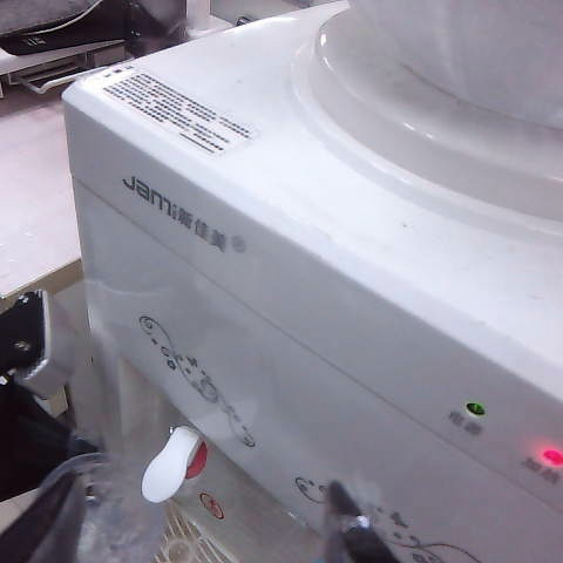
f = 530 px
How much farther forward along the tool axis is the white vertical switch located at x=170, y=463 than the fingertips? In the gripper's forward direction, the gap from the tips to the white vertical switch located at x=170, y=463 measures 128 mm.
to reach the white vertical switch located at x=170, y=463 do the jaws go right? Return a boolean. false
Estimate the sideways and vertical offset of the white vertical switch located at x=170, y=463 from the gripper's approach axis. To line the gripper up with the white vertical switch located at x=170, y=463 in its own frame, it should move 36 mm left and 150 mm down.
